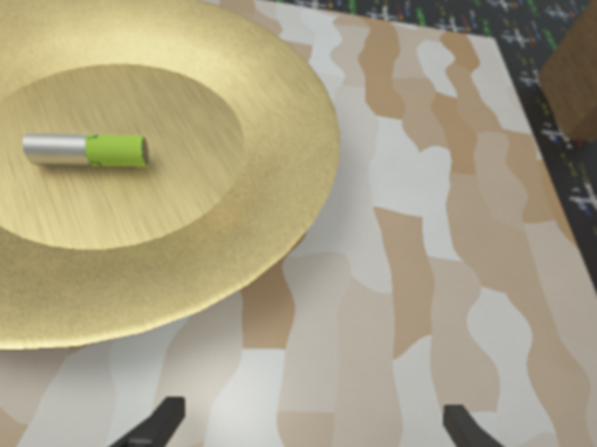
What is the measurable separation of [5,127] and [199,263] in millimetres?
131

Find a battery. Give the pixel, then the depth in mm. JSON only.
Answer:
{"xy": [86, 150], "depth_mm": 177}

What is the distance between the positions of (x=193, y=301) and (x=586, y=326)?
181 mm

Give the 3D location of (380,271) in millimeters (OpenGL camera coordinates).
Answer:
(40, -24, -175)

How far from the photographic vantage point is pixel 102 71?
0.229 metres

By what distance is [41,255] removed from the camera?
6.09 inches

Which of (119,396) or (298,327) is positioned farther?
(298,327)

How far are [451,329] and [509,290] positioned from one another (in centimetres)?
4.1

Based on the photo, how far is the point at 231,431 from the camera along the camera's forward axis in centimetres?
12.9

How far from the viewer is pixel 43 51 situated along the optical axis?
0.738ft

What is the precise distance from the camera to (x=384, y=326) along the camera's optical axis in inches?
6.25

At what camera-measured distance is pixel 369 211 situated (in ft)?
0.642

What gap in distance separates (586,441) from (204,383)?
15.5 cm

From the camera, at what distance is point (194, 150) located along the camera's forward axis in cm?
20.1

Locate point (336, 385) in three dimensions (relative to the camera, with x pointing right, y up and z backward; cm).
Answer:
(1.5, -6.5, -14.2)

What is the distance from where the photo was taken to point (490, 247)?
191mm

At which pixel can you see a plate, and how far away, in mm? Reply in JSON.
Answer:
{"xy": [94, 225], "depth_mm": 168}
